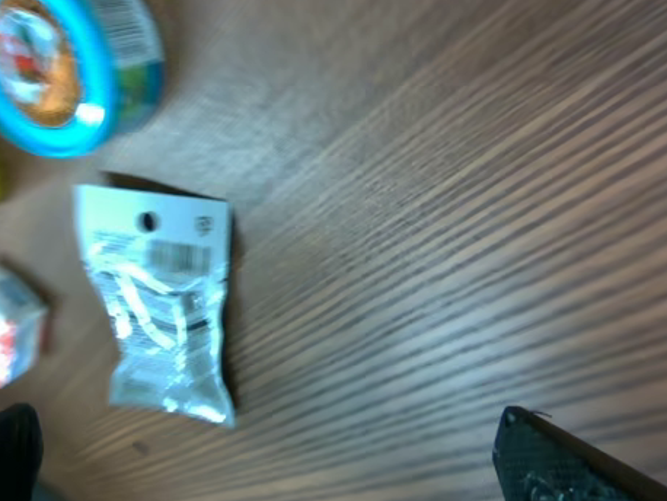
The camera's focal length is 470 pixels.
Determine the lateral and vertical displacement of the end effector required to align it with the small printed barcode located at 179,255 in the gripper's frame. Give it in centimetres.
left by 4.1 / down by 2.0
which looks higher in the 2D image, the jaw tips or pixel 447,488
the jaw tips
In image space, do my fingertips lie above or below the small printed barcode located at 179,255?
below
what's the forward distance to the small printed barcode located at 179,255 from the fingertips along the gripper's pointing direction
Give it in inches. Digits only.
4.9
